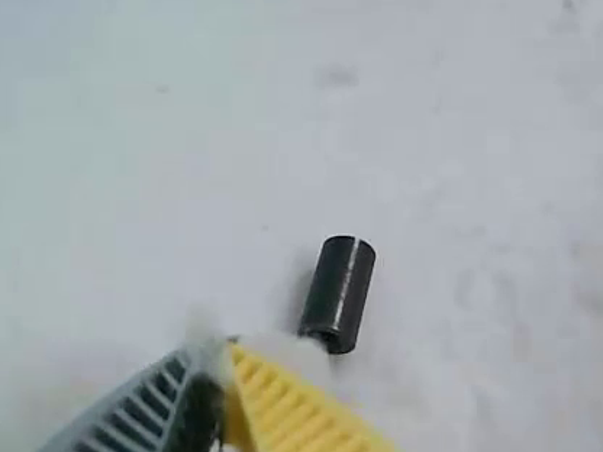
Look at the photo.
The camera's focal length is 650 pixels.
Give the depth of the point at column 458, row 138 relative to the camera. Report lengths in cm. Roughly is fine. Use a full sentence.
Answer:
Judging by eye, the point at column 458, row 138 is 26 centimeters from the camera.
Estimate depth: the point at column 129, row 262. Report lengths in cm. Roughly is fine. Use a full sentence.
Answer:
The z-distance from the camera to the point at column 129, row 262 is 22 centimeters.
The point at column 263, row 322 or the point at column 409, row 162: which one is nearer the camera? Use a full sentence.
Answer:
Weighing the point at column 263, row 322 against the point at column 409, row 162 for camera distance, the nearer is the point at column 263, row 322.
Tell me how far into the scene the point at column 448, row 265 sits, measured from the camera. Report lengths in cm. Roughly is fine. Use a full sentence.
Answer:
The z-distance from the camera to the point at column 448, row 265 is 22 centimeters.
